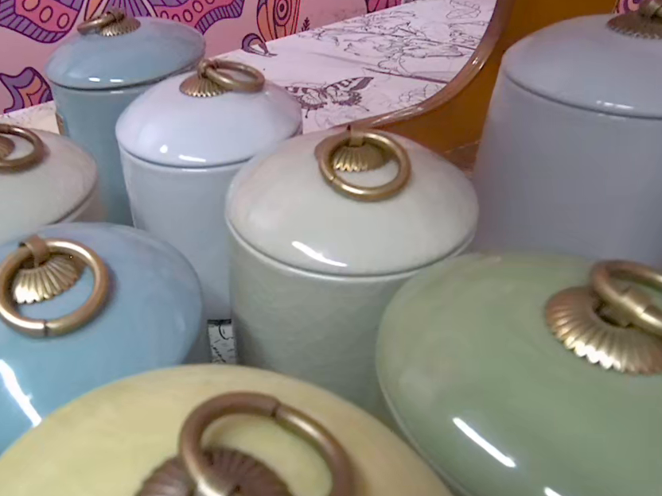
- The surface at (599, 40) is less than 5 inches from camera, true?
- no
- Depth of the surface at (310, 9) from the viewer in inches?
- 26.5 inches
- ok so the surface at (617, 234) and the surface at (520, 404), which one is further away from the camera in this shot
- the surface at (617, 234)
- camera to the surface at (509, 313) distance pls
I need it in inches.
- 4.6 inches
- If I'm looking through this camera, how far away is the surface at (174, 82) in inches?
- 8.2 inches
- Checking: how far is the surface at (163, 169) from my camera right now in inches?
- 7.5 inches
